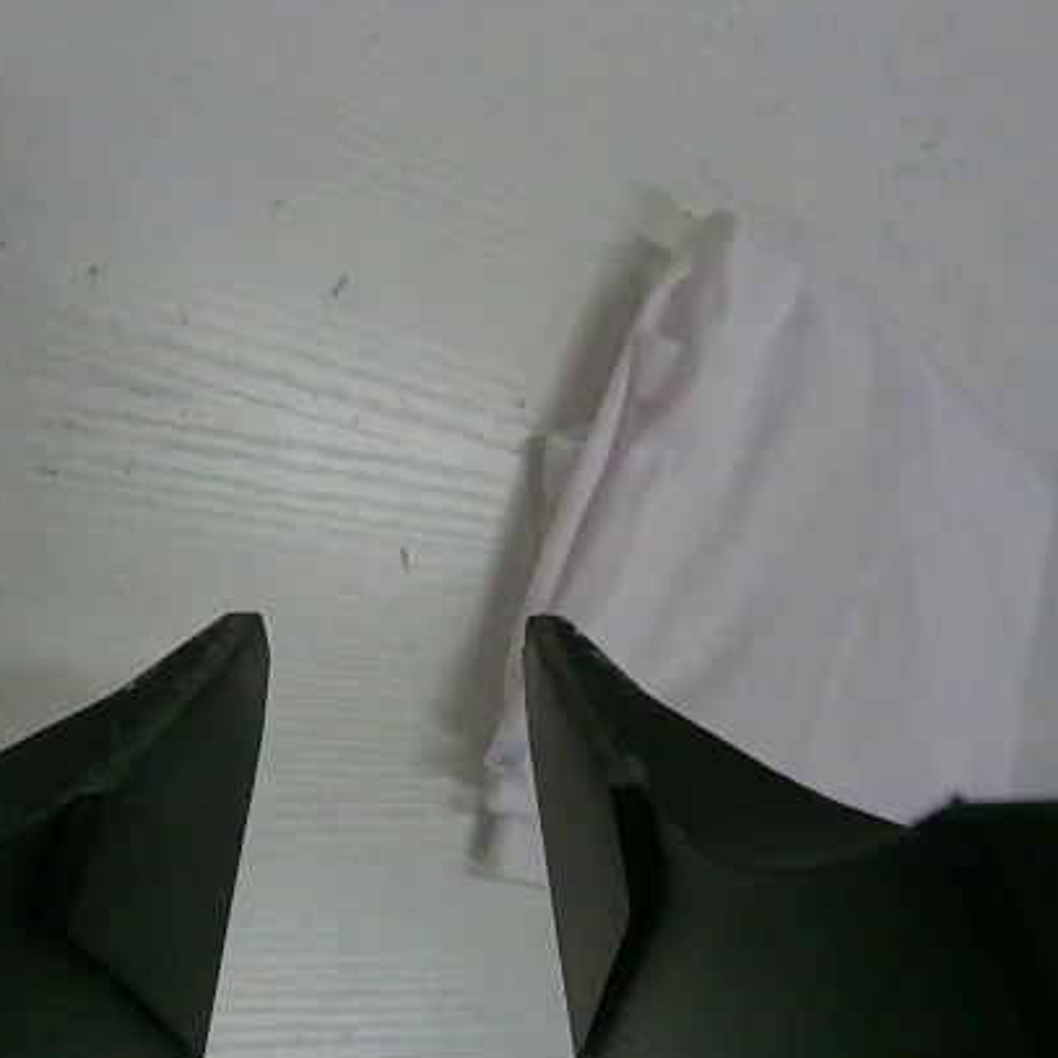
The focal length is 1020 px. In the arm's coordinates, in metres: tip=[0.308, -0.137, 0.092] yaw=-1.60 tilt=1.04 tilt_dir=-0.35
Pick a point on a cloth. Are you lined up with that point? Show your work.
Cloth: pixel (796, 536)
Going straight down, the gripper lands at: (224, 629)
Error right in the image ≈ 0.169 m
Error up in the image ≈ 0.025 m
Image right, in the arm's axes = (cos(yaw), sin(yaw)) = (cos(-1.60), sin(-1.60)) = (-0.029, -1.000)
Image up, in the arm's axes = (-sin(yaw), cos(yaw)) = (1.000, -0.029)
Move = error right × image right + error up × image up = 0.169 × (-0.029, -1.000) + 0.025 × (1.000, -0.029) = (0.020, -0.170) m
Target = tip + move = (0.308, -0.137) + (0.020, -0.170) = (0.328, -0.307) m
Length of the move = √(0.020² + (-0.170)²) = 0.171 m
Lined up (within 0.02 m)? 0.171 ≥ 0.02, so no
